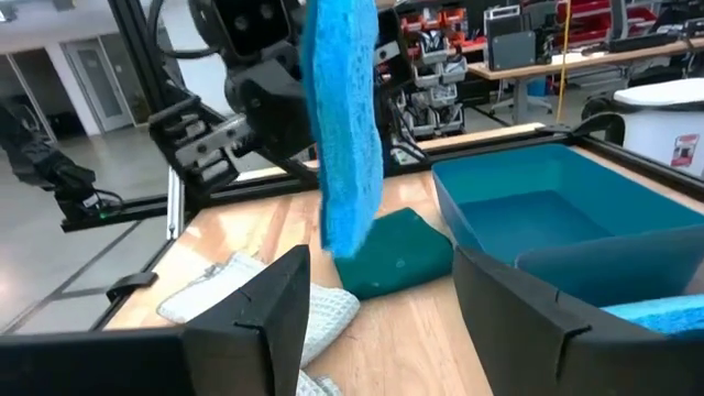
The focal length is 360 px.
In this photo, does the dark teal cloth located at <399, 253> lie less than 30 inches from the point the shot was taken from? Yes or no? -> yes
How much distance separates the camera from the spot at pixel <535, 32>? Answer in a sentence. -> From where the picture was taken, the spot at pixel <535, 32> is about 209.5 centimetres away.
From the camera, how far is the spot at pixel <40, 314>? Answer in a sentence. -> The camera is separated from the spot at pixel <40, 314> by 194.1 centimetres.
